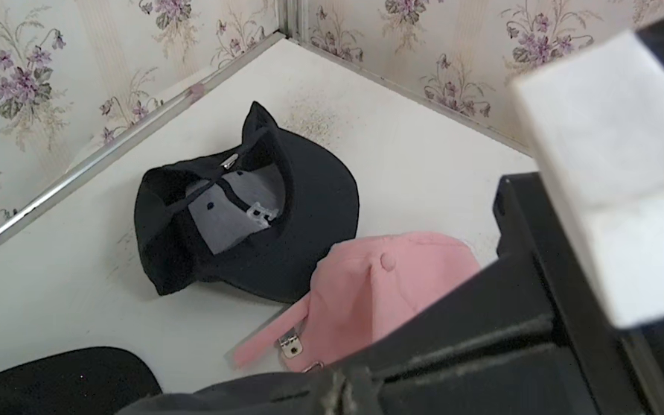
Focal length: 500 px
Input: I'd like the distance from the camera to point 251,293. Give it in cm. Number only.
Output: 55.5
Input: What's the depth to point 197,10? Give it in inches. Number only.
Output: 28.3
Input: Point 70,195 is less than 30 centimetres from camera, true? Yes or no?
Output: no
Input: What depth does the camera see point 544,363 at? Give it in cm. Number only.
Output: 12.3
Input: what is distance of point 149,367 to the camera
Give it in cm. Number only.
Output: 51.0
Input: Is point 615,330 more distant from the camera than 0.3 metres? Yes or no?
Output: no
